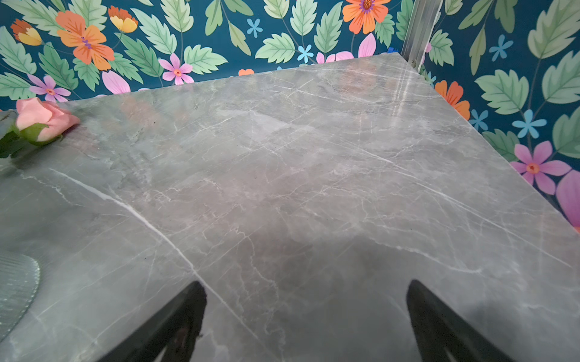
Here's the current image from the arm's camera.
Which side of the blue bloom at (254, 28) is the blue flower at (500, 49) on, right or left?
Right
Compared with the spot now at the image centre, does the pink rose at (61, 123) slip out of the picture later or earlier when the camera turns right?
Earlier
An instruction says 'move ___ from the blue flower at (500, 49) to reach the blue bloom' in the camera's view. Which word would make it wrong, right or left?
Right
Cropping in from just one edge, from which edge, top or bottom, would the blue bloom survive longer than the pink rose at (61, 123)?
Bottom
